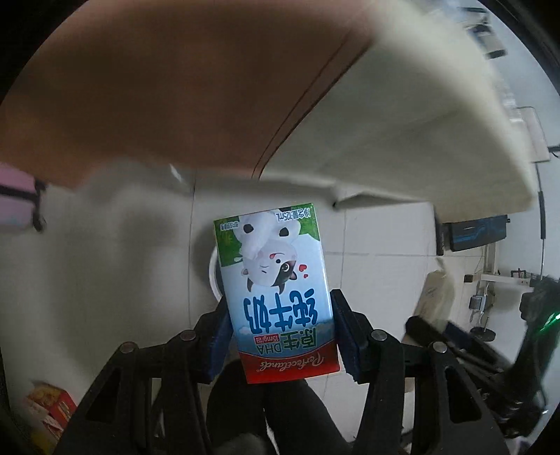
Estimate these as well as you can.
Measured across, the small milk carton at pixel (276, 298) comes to 4.8 cm.
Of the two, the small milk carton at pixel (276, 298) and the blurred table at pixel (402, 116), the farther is the blurred table.
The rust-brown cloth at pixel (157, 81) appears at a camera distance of 9.0 cm.
